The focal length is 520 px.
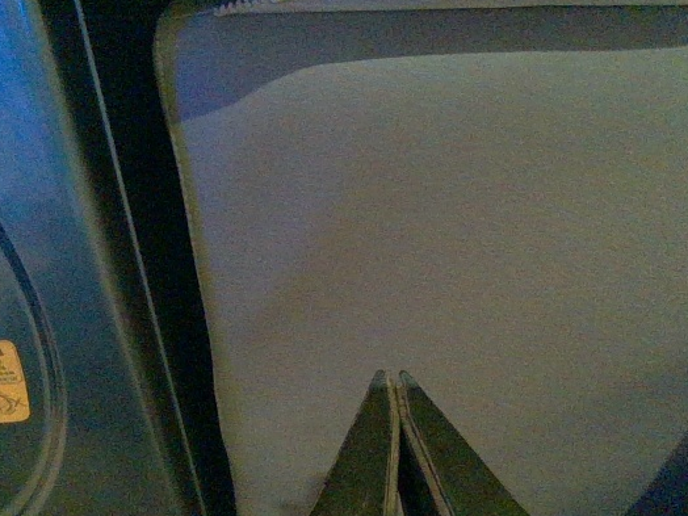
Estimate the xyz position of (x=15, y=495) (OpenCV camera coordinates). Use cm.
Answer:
(-21.7, 15.7, 33.6)

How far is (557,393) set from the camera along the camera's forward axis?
312 mm

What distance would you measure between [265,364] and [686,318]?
0.235m

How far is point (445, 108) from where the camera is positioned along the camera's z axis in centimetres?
22.6

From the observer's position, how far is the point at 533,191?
24.6 cm

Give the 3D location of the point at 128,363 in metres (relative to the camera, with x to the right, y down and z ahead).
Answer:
(-0.116, 0.056, 0.277)

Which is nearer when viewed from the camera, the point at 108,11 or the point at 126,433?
the point at 108,11

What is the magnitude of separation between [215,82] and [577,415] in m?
0.281

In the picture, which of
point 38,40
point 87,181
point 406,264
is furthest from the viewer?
point 406,264

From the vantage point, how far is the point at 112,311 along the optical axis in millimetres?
261

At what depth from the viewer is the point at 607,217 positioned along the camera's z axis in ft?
0.830

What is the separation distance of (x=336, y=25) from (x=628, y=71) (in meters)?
0.123

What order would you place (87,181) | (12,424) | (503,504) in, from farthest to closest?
1. (12,424)
2. (87,181)
3. (503,504)

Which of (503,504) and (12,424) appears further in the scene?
(12,424)

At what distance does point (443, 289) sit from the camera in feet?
0.897

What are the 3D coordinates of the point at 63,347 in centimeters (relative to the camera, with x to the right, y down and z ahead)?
(-14.8, 4.7, 27.2)

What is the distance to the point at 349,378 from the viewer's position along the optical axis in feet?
1.008

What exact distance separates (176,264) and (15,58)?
5.08 inches

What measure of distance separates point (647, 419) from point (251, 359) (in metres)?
0.249

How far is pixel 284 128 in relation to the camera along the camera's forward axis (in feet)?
0.759

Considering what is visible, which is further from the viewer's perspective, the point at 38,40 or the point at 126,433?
the point at 126,433

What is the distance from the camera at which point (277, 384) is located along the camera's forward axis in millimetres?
312

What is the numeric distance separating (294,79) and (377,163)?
0.051 metres
